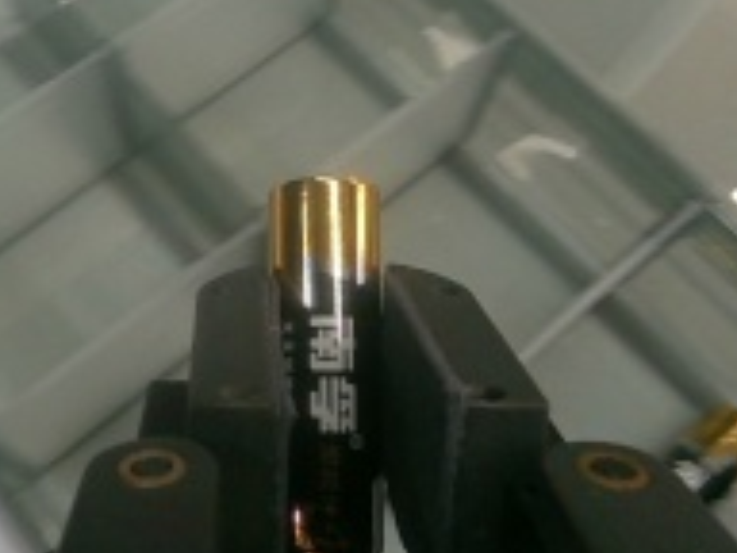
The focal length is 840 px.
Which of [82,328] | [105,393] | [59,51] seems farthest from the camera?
[59,51]

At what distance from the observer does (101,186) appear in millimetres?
192

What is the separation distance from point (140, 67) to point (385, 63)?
0.223ft

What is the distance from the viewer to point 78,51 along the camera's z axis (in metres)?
0.198

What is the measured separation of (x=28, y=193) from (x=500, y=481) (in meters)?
0.138

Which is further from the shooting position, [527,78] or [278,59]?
[278,59]

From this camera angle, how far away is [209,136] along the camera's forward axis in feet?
0.656

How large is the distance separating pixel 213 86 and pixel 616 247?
0.101m

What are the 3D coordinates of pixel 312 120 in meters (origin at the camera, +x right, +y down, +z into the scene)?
(-0.014, -0.038, 0.206)

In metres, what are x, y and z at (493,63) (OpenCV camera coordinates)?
(0.024, -0.043, 0.175)

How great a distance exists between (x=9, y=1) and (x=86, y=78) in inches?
2.21

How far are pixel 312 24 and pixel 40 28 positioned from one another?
6.9cm

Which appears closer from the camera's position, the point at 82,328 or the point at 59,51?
the point at 82,328

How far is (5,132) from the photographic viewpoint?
15.3 cm

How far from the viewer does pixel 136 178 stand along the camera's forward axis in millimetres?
193

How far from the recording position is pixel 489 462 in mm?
71

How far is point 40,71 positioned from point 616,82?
144mm

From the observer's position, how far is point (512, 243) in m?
0.200

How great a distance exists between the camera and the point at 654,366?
7.57 inches

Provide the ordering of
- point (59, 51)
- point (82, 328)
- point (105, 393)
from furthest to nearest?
1. point (59, 51)
2. point (82, 328)
3. point (105, 393)

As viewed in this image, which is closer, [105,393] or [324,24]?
[105,393]

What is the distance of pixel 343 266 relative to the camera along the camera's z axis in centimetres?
9.6

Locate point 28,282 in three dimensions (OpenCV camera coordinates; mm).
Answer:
(-77, 1, 181)
